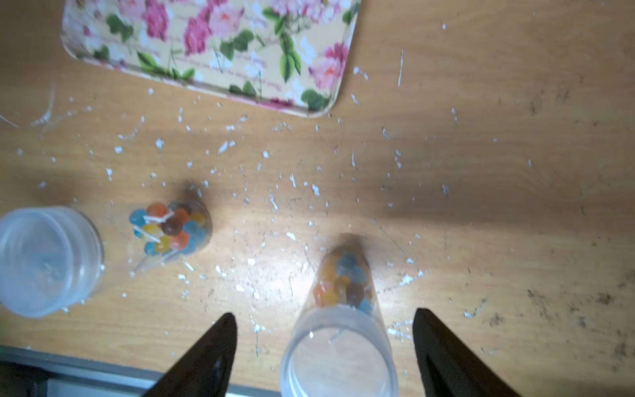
camera image wise should i go up or down to be aiming at the flowered tray located at (263, 53) Answer: up
Is the gripper going to be short of the flowered tray located at (263, 53) even after moving 0.4 meters in the direction it points? Answer: no
Determine if the flowered tray located at (263, 53) is positioned left of the end effector. Answer: yes
